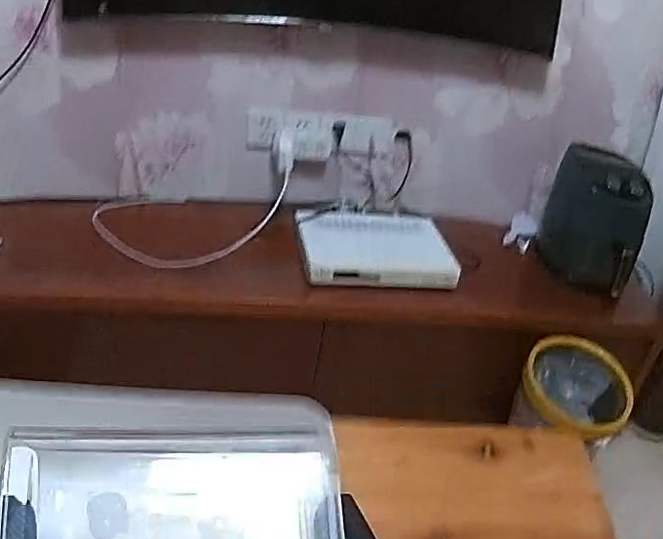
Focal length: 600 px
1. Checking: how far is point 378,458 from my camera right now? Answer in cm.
47.8 cm
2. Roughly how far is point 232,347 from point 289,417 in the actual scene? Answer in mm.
818 mm
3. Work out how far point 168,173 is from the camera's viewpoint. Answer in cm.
136.9 cm
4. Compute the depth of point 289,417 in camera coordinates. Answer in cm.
39.5 cm
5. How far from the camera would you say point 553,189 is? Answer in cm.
140.2 cm
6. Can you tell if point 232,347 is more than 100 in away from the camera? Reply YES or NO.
NO
